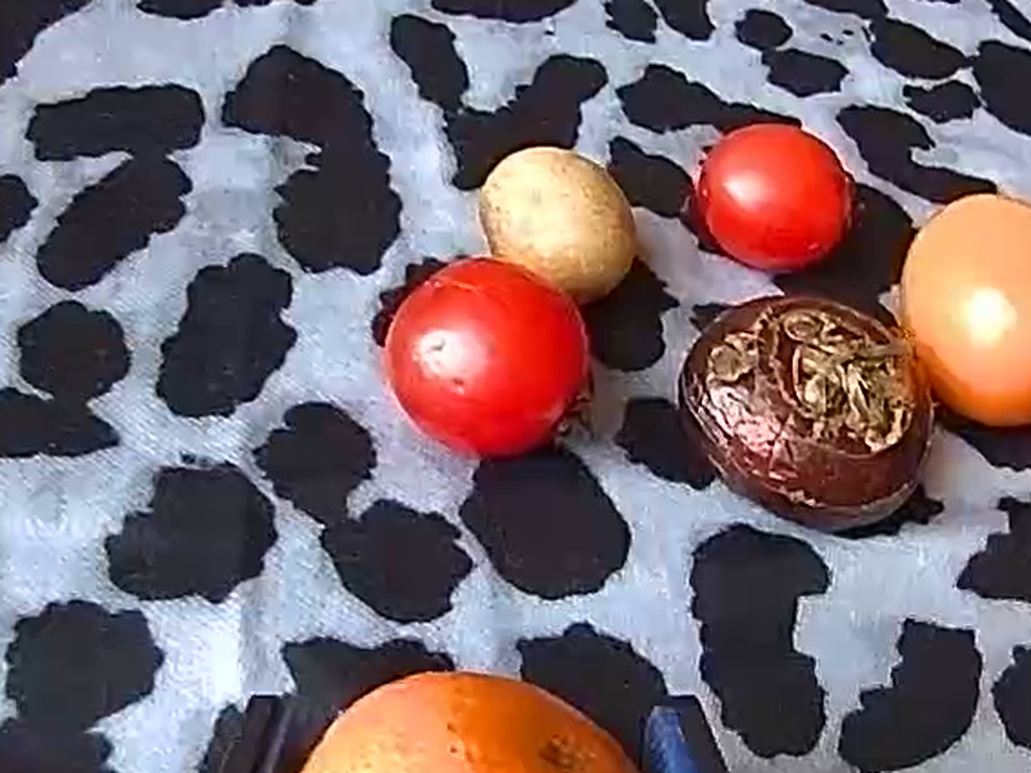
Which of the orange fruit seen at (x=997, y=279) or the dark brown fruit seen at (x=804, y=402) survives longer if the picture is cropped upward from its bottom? The orange fruit
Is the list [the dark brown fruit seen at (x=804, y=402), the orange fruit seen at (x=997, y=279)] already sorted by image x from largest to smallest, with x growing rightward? No
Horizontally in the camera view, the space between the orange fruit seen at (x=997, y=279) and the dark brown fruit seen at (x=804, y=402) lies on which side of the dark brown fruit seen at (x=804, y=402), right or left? Right
